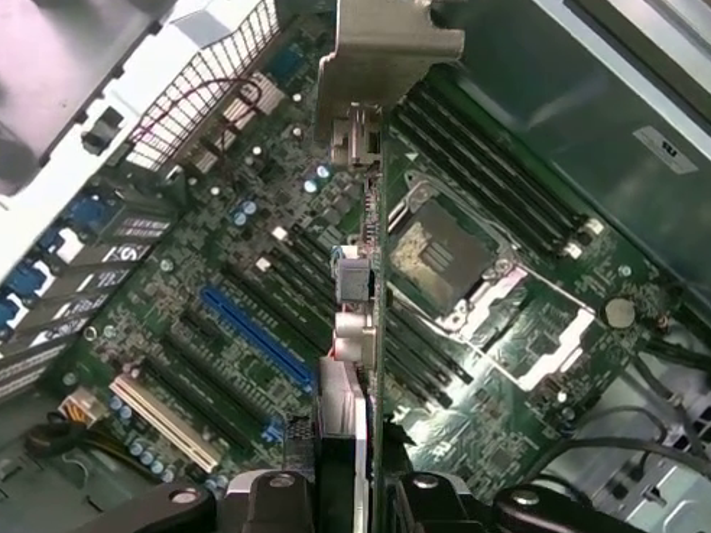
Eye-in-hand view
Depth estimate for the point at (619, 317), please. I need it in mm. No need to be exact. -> The depth is 379 mm.
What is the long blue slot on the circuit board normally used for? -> Plugging in an expansion card
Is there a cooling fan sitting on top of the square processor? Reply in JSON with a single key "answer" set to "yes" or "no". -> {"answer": "no"}
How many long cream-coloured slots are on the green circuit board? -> There is one long cream-coloured slot.
